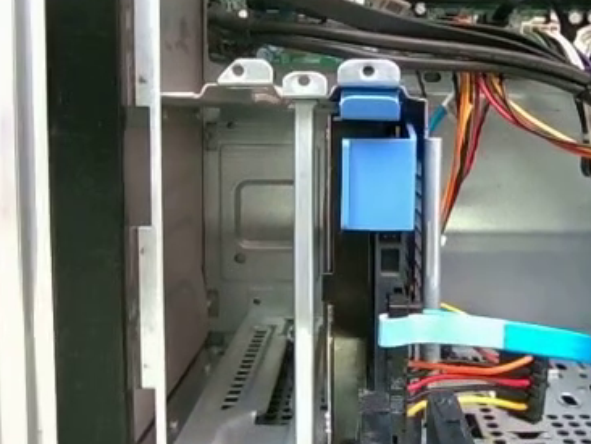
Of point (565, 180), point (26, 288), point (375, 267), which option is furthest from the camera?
point (26, 288)

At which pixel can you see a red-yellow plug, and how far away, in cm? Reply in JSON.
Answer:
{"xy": [525, 396], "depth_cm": 19.6}

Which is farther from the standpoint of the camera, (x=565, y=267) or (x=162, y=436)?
(x=565, y=267)

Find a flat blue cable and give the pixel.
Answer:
[493, 336]

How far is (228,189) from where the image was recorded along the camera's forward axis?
34.1 cm

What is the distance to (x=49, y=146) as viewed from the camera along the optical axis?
16.9cm

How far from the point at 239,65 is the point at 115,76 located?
3.3 cm

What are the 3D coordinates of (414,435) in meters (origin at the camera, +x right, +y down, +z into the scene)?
(0.037, 0.065, 0.198)

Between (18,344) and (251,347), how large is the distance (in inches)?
5.68

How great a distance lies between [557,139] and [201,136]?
0.18 m

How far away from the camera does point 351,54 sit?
242 millimetres

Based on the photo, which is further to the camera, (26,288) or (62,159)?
(26,288)

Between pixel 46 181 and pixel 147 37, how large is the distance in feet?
0.15

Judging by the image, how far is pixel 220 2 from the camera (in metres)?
0.31

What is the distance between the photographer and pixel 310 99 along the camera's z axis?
18.0cm

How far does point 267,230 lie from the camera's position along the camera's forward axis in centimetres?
34.2

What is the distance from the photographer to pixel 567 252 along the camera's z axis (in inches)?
13.13

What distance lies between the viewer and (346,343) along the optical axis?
7.58 inches

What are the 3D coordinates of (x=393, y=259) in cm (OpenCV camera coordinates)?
(2.9, 1.1, 18.8)

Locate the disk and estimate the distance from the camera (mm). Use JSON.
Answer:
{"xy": [380, 254], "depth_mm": 187}
